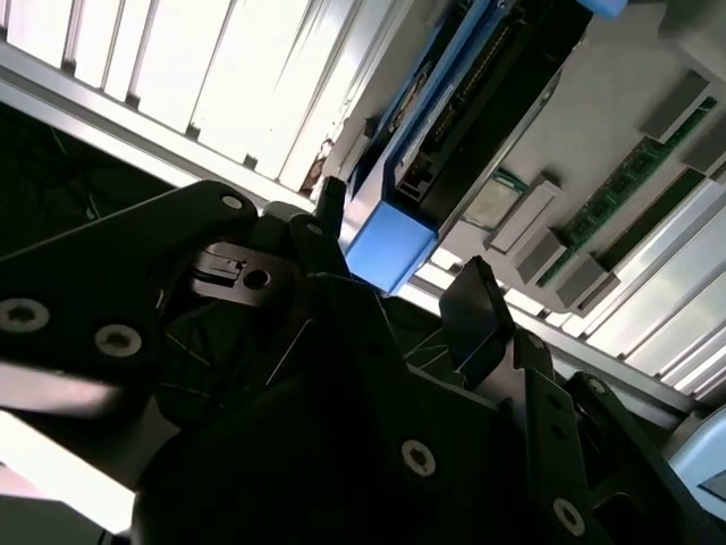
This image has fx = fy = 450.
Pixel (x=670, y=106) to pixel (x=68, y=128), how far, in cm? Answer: 36.1 cm.
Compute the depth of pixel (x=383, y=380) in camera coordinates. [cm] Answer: 7.5 cm.
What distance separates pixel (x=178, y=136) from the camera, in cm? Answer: 28.6 cm.
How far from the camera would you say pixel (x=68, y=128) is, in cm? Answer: 28.5 cm.
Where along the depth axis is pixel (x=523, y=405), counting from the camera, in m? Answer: 0.090 m.
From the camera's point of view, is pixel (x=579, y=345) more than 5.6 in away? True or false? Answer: True.
